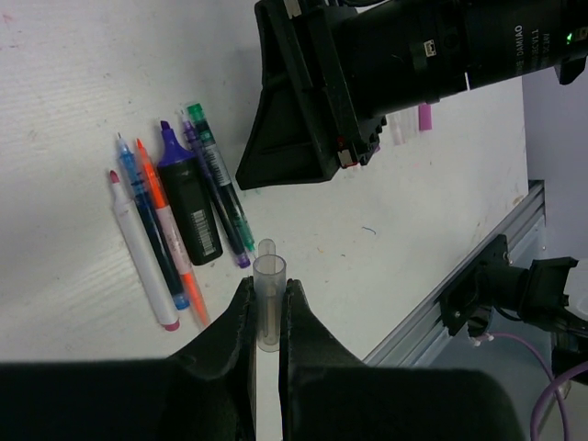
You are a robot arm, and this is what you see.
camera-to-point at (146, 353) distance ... 242 millimeters
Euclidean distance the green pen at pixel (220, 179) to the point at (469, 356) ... 495 millimeters
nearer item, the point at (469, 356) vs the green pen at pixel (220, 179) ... The green pen at pixel (220, 179)
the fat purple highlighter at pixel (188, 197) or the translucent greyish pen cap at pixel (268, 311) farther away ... The fat purple highlighter
